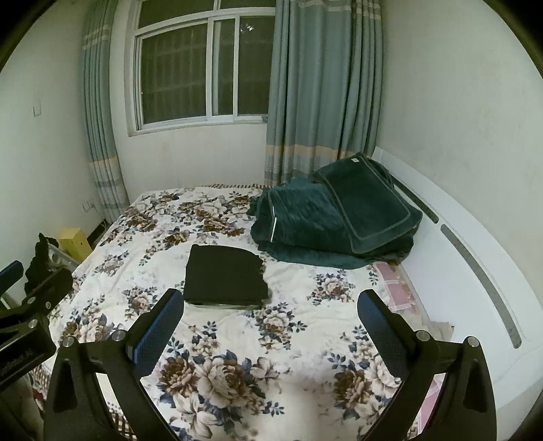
How distant is the spot at column 314, row 275 from the spot at column 112, row 127 (centimetres)?
=> 218.9
Give an estimate of the distance between the spot at column 326, row 136 and the spot at column 312, row 261. Give it in centimetres.
=> 115.4
How far is the spot at column 226, row 121 from where the picture was taken (centimetres)?
=> 165.8
camera to the spot at column 312, row 261 distance pls
Give it in centimetres.
=> 102.7
200 centimeters — is the spot at column 314, row 275 closer than that to the camera?
=> Yes
From this vantage point, how far off is the spot at column 112, row 127 (centimetres)?
=> 145.4
Which is the more faraway one, the spot at column 269, row 269 or the spot at column 312, row 352?
=> spot at column 269, row 269
Check whether the distance from the camera to the spot at column 326, row 136 is below 300 centimeters.
=> Yes
